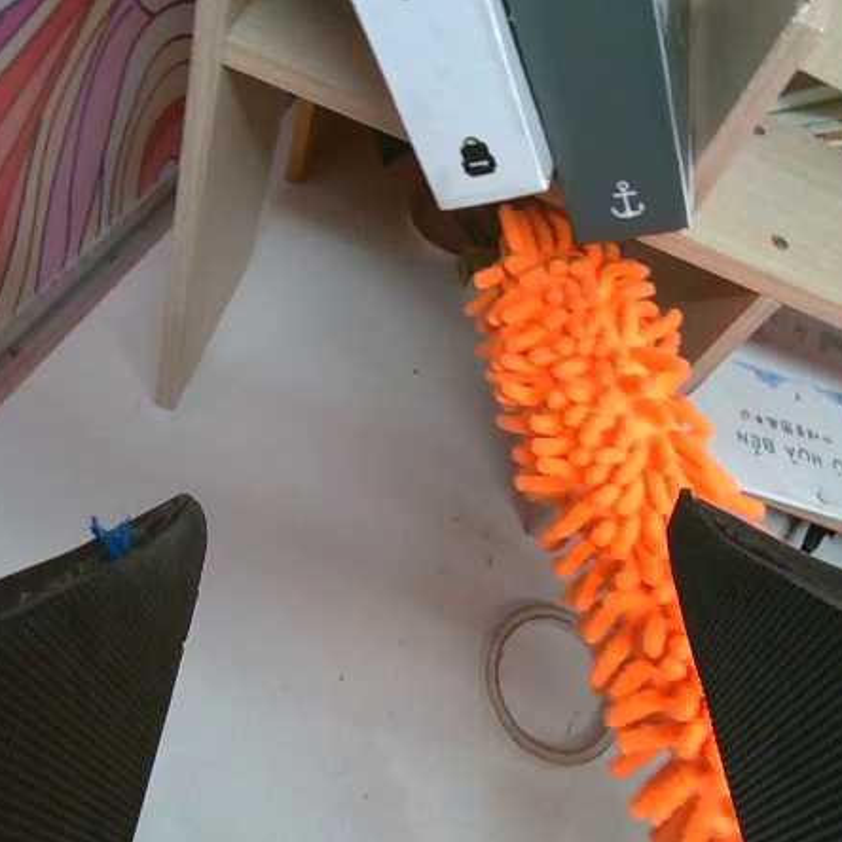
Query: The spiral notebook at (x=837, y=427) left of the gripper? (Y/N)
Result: N
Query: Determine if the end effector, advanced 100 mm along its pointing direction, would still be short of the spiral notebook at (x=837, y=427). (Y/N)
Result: Y
